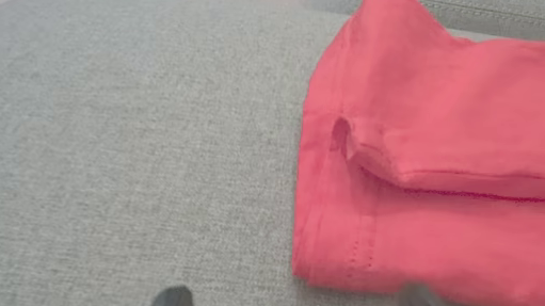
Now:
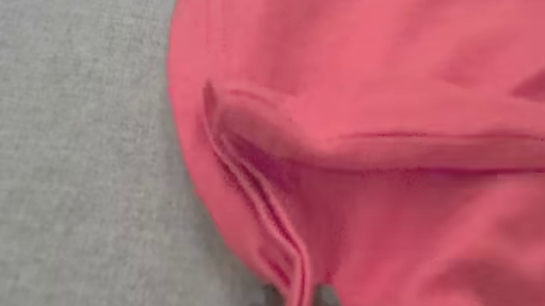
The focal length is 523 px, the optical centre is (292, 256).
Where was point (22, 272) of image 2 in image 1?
[244, 256]
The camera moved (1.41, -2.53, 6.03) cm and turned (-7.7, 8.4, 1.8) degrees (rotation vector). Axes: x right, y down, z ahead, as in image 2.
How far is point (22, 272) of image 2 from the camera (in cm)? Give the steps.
Match in image 1: (244, 256)
Lens distortion: small
With the camera's turn undone = (244, 256) rotated by (7.7, -8.4, -1.8) degrees = (163, 187)
Parallax in x = 163 - 22 = 141 px
Pixels from centre = 163 - 292 = -129 px
Depth = (focal length * move right - pixels from centre * move ahead) / parallax = (523 * 1.41 - (-129) * 6.03) / 141 = (737.43 - (-777.87)) / 141 = 1515.3 / 141 = 10.7 cm
